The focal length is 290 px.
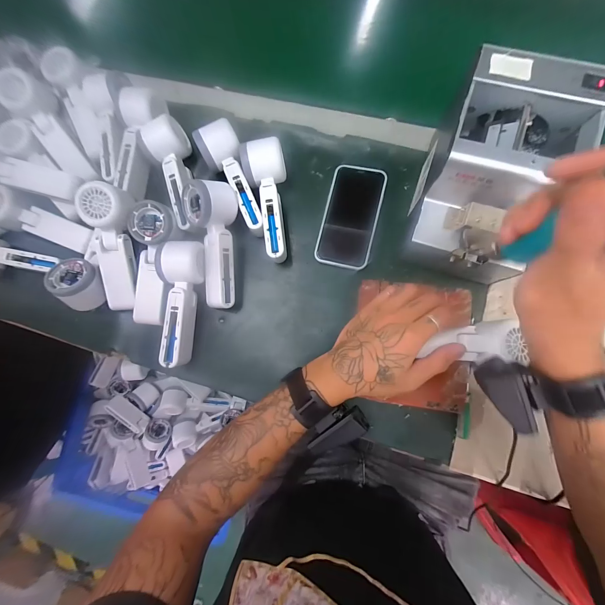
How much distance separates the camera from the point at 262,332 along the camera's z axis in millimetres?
407

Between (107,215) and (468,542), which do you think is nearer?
(107,215)

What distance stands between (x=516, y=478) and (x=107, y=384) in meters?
0.807

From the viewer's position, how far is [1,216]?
392 millimetres

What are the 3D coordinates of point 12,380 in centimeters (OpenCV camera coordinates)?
(-48.8, 13.1, 48.5)

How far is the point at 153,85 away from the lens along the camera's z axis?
425 millimetres

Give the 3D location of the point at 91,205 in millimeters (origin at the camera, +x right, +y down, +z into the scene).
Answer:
(-260, -120, 355)

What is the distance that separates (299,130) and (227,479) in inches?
18.42

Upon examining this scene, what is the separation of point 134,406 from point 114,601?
54.8 centimetres

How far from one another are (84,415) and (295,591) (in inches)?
29.00

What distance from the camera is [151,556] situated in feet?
0.846

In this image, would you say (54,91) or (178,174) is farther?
(54,91)

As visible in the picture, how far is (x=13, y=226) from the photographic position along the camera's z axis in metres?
0.404

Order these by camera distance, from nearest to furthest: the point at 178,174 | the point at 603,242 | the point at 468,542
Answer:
the point at 603,242 → the point at 178,174 → the point at 468,542

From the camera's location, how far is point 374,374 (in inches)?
11.46

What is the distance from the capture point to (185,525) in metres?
0.287

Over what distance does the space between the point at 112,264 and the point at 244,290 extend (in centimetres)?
17.4

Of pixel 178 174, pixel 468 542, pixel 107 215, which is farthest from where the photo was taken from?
pixel 468 542

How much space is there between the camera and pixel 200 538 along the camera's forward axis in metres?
0.287

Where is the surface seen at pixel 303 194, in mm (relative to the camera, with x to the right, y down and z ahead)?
(1, -158, 420)

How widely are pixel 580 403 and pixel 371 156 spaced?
36.4cm

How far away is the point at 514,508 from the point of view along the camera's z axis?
693 mm

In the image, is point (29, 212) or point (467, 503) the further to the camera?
point (467, 503)
